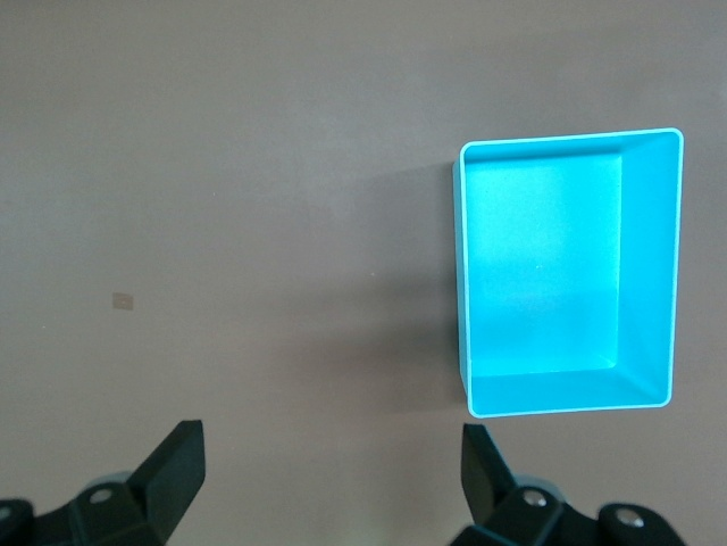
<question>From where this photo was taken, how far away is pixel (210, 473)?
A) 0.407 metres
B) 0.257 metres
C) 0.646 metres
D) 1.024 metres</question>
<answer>C</answer>
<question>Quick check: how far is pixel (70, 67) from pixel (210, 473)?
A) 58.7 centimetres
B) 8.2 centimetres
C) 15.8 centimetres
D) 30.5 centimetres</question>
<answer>A</answer>
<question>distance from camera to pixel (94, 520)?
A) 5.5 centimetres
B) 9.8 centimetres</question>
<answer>B</answer>
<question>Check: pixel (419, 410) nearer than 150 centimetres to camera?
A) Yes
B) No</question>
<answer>A</answer>
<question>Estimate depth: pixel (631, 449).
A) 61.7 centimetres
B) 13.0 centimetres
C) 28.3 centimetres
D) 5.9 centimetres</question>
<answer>A</answer>
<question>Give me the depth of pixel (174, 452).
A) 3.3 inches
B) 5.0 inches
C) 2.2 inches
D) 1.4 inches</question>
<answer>B</answer>
